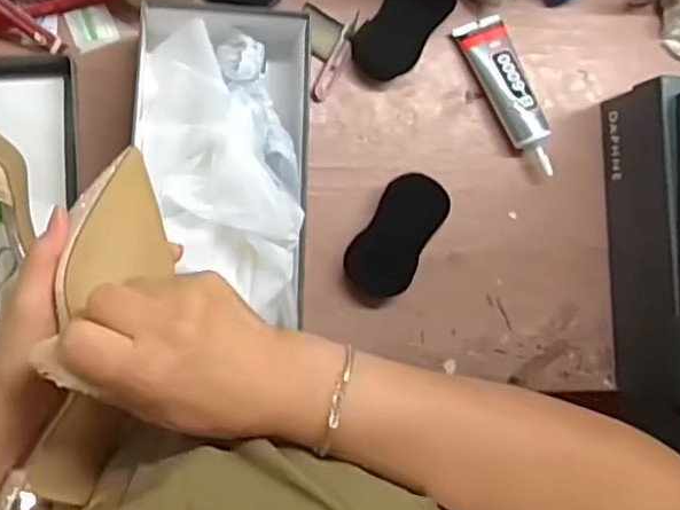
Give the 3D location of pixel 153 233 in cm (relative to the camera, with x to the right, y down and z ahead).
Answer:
(-11.5, -1.4, 39.0)

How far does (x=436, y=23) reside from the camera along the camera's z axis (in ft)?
2.170

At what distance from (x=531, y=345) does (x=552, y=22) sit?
0.344 meters

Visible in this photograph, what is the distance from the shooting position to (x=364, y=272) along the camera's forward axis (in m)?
0.672

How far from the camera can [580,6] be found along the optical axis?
733 mm

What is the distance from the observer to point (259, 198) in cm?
54.0

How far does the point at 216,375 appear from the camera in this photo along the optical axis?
32.0 cm

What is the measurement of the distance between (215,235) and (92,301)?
0.833 feet

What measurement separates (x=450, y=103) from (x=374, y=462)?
447 millimetres

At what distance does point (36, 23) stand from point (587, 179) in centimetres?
58.8

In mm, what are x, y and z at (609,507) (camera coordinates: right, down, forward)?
(118, 110, 342)

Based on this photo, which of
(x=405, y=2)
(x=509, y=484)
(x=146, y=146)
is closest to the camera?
(x=509, y=484)

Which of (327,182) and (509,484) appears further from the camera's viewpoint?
(327,182)

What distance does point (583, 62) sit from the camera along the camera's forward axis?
0.738m

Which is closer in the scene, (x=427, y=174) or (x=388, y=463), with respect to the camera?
(x=388, y=463)

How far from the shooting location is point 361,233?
677 mm

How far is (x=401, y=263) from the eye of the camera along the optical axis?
66.1 cm

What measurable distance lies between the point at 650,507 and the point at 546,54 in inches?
20.57

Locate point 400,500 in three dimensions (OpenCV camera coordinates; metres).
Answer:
(0.024, 0.109, 0.329)

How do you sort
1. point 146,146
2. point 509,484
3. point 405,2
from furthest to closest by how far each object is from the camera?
1. point 405,2
2. point 146,146
3. point 509,484

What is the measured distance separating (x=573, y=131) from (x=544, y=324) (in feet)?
0.678

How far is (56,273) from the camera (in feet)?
1.161

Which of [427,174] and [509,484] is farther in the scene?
[427,174]
